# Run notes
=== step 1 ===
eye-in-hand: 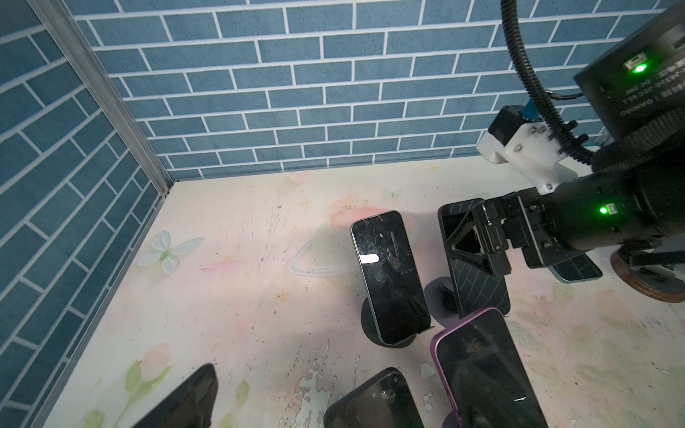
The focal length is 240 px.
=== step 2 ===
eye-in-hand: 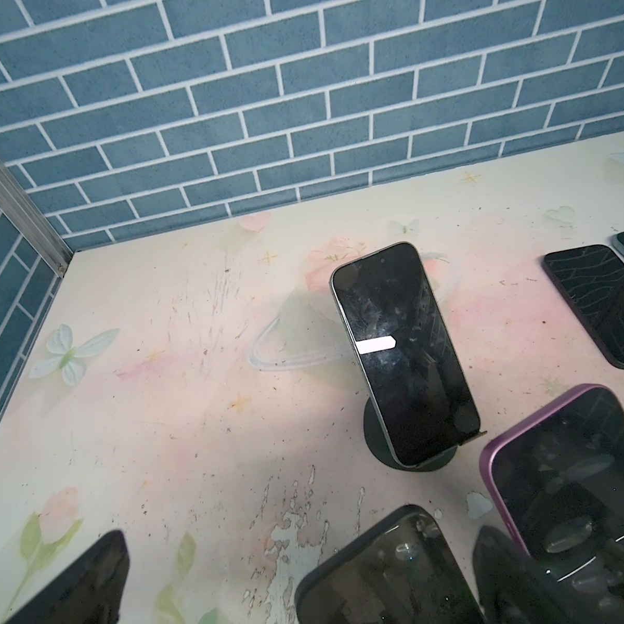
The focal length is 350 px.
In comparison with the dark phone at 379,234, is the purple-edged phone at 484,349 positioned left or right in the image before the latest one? Right.
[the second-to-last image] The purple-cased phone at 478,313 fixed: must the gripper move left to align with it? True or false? False.
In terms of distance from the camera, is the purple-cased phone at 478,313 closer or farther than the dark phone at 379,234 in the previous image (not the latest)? Closer.
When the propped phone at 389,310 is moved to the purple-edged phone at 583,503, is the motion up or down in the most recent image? Down.
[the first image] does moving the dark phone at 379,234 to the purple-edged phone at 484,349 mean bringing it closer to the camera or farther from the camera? Closer.
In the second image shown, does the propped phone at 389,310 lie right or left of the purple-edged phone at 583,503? Left.
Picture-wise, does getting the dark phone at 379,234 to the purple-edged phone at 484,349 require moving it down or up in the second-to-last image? Down.
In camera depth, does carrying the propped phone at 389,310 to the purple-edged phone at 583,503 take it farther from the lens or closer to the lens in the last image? Closer.
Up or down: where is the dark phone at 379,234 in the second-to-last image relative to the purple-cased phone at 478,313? Up.
